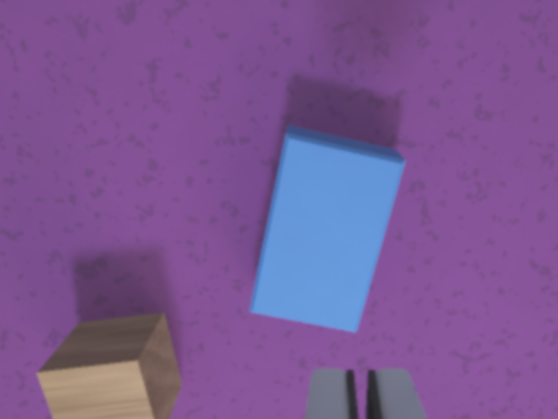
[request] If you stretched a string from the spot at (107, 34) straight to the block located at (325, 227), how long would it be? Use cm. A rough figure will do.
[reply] 9
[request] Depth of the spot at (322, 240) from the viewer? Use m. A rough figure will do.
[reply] 0.17
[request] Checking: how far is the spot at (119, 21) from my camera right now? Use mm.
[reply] 174
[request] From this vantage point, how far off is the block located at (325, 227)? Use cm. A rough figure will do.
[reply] 17
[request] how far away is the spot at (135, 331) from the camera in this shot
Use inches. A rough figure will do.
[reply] 8
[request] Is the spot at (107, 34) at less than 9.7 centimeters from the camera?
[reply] No.
